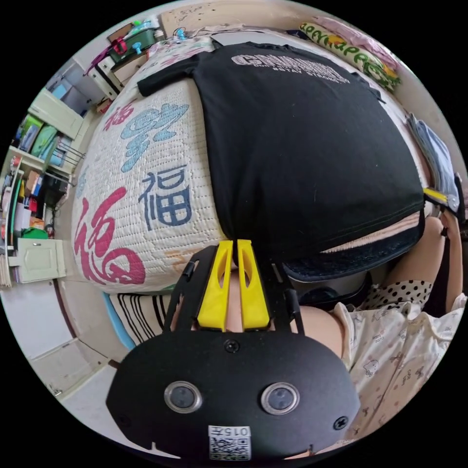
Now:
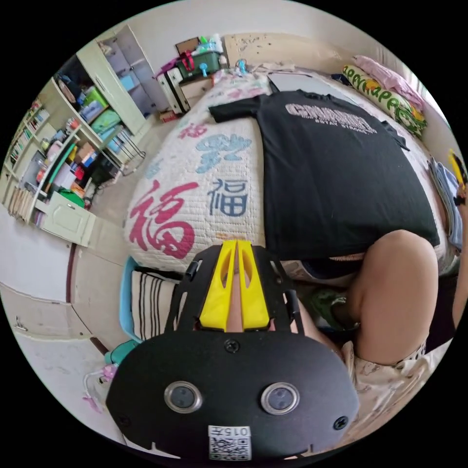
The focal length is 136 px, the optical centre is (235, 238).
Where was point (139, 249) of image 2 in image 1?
[98, 284]
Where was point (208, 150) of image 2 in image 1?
[135, 134]
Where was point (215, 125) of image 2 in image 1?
[143, 100]
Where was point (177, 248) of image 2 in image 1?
[131, 278]
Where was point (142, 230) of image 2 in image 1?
[90, 267]
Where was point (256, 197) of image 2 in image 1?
[202, 188]
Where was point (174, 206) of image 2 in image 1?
[107, 230]
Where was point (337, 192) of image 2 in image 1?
[319, 159]
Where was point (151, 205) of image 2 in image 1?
[87, 235]
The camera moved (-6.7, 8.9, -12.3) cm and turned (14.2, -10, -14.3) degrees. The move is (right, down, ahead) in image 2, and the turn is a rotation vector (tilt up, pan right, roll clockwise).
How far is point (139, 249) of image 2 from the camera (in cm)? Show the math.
Match in image 1: (98, 284)
Lens distortion: too large to triangulate
Depth by eye ≈ 50.6 cm
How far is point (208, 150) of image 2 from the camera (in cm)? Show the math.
Match in image 1: (135, 134)
Lens distortion: too large to triangulate
Depth by eye ≈ 56.2 cm
